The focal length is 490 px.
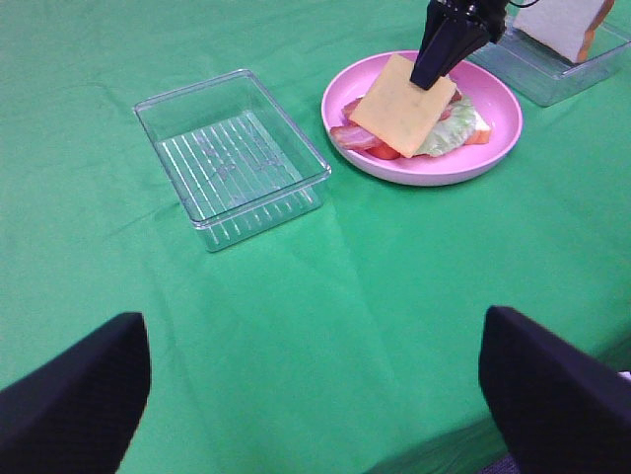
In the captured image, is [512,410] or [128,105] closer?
[512,410]

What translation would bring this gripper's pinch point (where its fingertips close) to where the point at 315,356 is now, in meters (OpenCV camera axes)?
(0.002, 0.077, 0.252)

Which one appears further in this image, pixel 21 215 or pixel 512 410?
pixel 21 215

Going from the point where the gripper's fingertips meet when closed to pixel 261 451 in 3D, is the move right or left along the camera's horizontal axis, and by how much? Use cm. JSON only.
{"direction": "left", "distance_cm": 3.5}

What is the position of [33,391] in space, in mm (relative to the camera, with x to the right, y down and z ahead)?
(-47, 29, 82)

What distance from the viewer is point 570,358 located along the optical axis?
0.299 feet

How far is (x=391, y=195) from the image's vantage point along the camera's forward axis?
481mm

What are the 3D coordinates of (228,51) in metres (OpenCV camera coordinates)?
(-0.115, -0.220, 0.658)

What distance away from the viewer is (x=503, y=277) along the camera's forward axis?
0.417 m

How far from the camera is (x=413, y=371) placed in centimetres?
36.6

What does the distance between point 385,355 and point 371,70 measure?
349 mm

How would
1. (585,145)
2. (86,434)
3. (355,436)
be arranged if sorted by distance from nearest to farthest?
1. (86,434)
2. (355,436)
3. (585,145)

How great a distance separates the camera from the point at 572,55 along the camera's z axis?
612 millimetres

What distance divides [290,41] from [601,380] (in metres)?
0.651

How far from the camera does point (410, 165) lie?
0.499 metres

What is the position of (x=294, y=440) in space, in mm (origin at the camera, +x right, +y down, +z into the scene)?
(-13, 154, 335)

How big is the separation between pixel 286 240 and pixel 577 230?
26.7 cm

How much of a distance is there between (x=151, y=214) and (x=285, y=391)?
0.219 m

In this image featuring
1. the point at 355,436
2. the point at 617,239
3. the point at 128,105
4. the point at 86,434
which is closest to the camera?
the point at 86,434

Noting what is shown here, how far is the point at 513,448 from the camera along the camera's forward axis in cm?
10.6

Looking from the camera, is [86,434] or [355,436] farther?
[355,436]

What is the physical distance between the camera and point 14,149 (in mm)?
536

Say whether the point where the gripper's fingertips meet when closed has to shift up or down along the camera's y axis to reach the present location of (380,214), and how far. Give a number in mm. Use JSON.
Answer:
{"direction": "up", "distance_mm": 32}

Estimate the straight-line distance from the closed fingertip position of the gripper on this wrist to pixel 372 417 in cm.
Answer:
25.3

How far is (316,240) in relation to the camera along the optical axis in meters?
0.446

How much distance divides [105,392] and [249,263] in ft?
1.097

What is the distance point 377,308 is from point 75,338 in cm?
24.1
